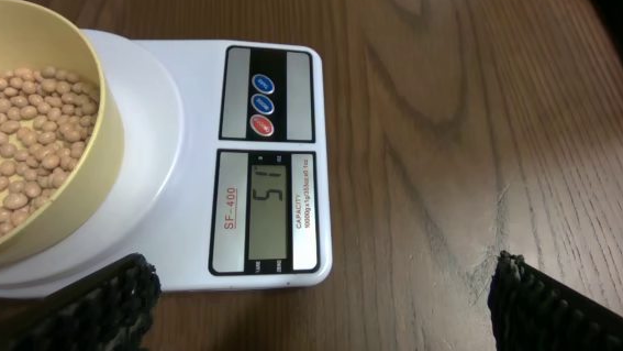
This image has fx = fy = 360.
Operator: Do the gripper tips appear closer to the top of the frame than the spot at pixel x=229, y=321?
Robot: yes
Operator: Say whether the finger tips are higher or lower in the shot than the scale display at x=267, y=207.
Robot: lower
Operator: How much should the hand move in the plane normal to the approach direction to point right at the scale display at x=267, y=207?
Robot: 0.032 m to the left, then 0.039 m down
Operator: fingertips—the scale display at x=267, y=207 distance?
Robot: 0.103 m
